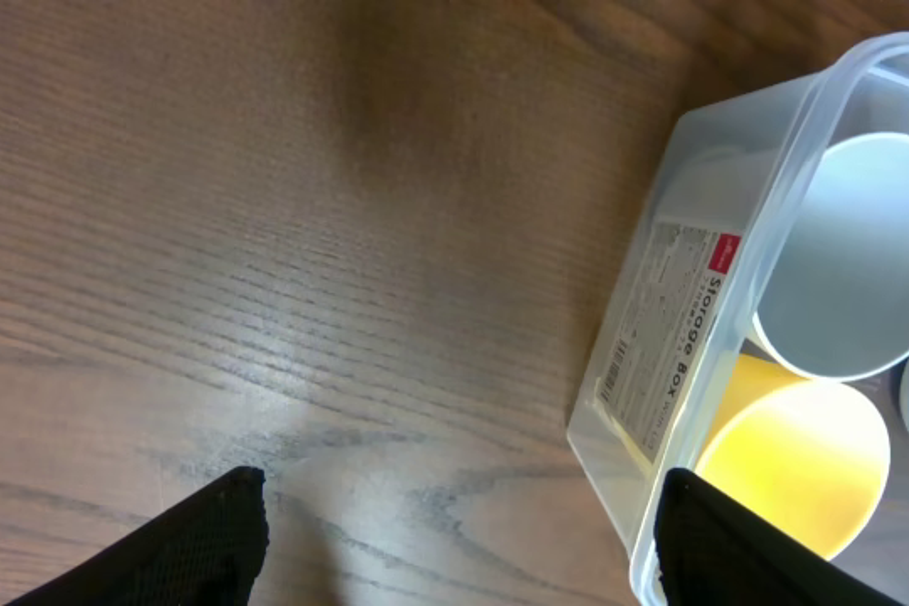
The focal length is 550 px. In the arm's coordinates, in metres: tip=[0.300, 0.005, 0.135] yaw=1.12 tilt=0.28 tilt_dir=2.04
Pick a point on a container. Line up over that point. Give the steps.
Container: at (904, 85)
Where the gripper would land: (393, 303)
Error right in the picture ≈ 0.144 m
Error up in the picture ≈ 0.082 m
Picture right, in the arm's axes = (cos(yaw), sin(yaw)) = (cos(1.12), sin(1.12)) = (0.436, 0.900)
Picture up, in the arm's axes = (-sin(yaw), cos(yaw)) = (-0.900, 0.436)
Move = error right × picture right + error up × picture up = 0.144 × (0.436, 0.900) + 0.082 × (-0.900, 0.436) = (-0.011, 0.165) m
New position = tip + move = (0.300, 0.005) + (-0.011, 0.165) = (0.289, 0.170) m
Distance to move = √((-0.011)² + 0.165²) = 0.165 m
Lined up before the move (within 0.02 m)? 0.165 ≥ 0.02, so no
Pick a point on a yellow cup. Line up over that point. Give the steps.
Yellow cup: at (795, 457)
Where the gripper would land: (393, 303)
Error right in the picture ≈ 0.145 m
Error up in the picture ≈ -0.047 m
Picture right, in the arm's axes = (cos(yaw), sin(yaw)) = (cos(1.12), sin(1.12)) = (0.436, 0.900)
Picture up, in the arm's axes = (-sin(yaw), cos(yaw)) = (-0.900, 0.436)
Move = error right × picture right + error up × picture up = 0.145 × (0.436, 0.900) + (-0.047) × (-0.900, 0.436) = (0.106, 0.110) m
New position = tip + move = (0.300, 0.005) + (0.106, 0.110) = (0.406, 0.115) m
Distance to move = √(0.106² + 0.110²) = 0.153 m
Lined up before the move (within 0.02 m)? 0.153 ≥ 0.02, so no
